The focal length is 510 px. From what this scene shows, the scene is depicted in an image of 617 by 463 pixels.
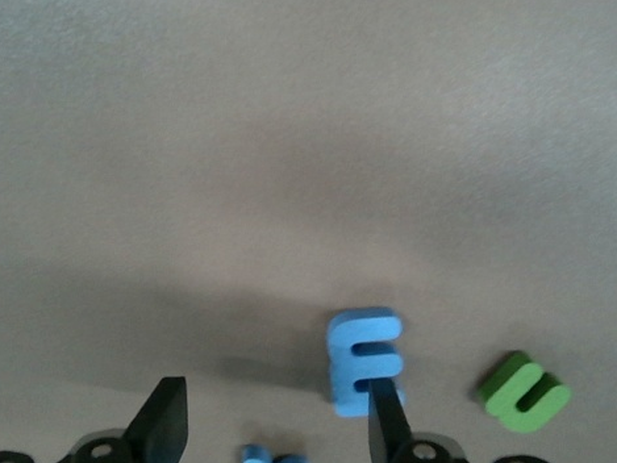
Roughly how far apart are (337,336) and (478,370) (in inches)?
2.13

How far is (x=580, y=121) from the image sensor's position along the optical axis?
0.157 m

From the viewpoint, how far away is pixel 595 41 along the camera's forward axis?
0.151 meters

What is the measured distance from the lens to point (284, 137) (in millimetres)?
155

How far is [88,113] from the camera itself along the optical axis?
15.2cm

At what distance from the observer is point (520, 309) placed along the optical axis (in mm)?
173

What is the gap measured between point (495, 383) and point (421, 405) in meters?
0.027

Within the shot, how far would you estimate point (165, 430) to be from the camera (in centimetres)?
13.8

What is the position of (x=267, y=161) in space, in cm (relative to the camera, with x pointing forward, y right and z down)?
(15.7, -1.3, -2.2)

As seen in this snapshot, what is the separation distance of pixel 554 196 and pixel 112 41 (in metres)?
0.144

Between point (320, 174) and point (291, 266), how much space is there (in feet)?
0.104

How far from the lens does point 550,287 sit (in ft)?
0.563

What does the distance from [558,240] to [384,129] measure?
0.227 ft

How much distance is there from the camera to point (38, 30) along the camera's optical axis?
145 mm

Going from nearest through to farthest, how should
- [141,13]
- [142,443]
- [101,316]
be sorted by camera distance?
[142,443] < [141,13] < [101,316]

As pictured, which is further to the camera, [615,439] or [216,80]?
[615,439]

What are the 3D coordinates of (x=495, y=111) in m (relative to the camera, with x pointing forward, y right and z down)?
(0.155, 0.057, -0.037)

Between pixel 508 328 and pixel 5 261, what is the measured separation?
0.168 metres

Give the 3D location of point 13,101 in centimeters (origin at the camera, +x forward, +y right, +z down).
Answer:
(15.0, -8.7, -3.8)

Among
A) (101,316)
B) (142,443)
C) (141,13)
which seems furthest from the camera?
(101,316)

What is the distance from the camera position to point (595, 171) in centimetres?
16.1

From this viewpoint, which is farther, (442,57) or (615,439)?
(615,439)
